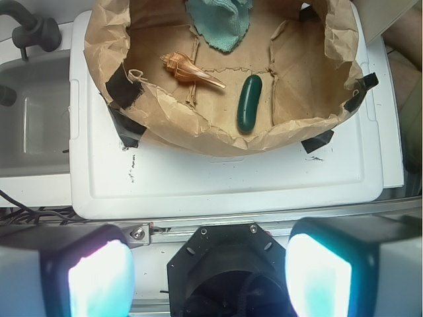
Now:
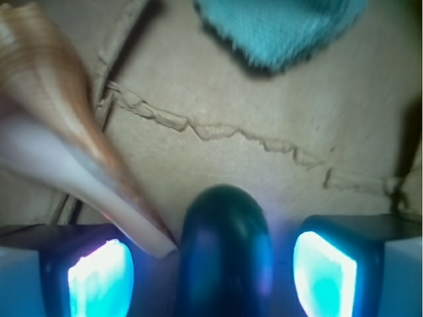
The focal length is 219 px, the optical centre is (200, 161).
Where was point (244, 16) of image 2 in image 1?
[219, 41]
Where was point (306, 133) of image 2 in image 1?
[242, 63]
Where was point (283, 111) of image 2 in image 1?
[235, 60]
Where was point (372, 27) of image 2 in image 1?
[253, 29]
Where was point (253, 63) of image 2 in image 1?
[224, 51]
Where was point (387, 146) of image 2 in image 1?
[265, 59]
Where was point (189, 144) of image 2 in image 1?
[216, 74]
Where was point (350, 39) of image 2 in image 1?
[248, 35]
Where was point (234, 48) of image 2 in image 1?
[219, 49]
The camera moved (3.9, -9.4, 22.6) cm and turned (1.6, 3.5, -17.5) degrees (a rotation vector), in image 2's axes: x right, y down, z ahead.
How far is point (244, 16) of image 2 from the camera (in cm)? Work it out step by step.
In image 1: (219, 41)
Lens distortion: too large to triangulate
Estimated depth ~ 6.7 cm
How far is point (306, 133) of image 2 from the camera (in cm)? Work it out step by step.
In image 1: (242, 63)
Lens distortion: small
Without the rotation = (242, 63) rotated by (-1.6, -3.5, 17.5) degrees = (254, 86)
Parallax in x = 254 - 306 = -52 px
Pixels from centre = 254 - 200 = 54 px
Depth = (focal length * move right - pixels from centre * move ahead) / parallax = (219 * 3.9 - 54 * 22.6) / (-52) = (854.1 - 1220.4) / (-52) = -366.3 / (-52) = 7.0 cm
